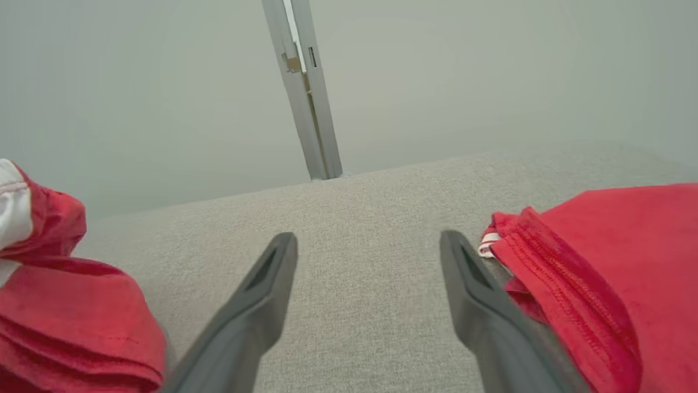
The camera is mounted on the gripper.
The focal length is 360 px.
The estimated depth of the spot at pixel [267, 380] from the camera is twenty-two centimetres.
The z-distance from the camera to the spot at pixel [465, 162] is forty-six centimetres.
Of the spot at pixel [487, 7] and the spot at pixel [198, 305], the one sitting further away is the spot at pixel [487, 7].
Of the two, the spot at pixel [408, 278] and the spot at pixel [535, 173], the one nearest the camera is the spot at pixel [408, 278].
The spot at pixel [661, 82] sits sixty-eight centimetres from the camera.
The vector from the spot at pixel [535, 173] to the spot at pixel [408, 278] has a length of twenty-two centimetres.
